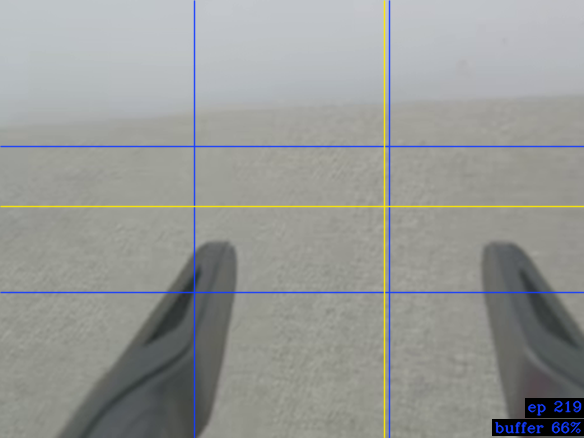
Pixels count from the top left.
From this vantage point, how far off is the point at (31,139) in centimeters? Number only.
56.0

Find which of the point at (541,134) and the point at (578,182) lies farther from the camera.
point at (541,134)

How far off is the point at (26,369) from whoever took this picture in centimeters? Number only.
31.9

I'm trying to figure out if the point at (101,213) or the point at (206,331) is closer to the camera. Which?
point at (206,331)

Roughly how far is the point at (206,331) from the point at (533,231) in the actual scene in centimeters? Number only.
24.0

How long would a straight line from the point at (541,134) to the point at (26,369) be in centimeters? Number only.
30.9

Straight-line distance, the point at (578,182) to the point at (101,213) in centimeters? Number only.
29.0

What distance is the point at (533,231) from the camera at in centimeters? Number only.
29.2

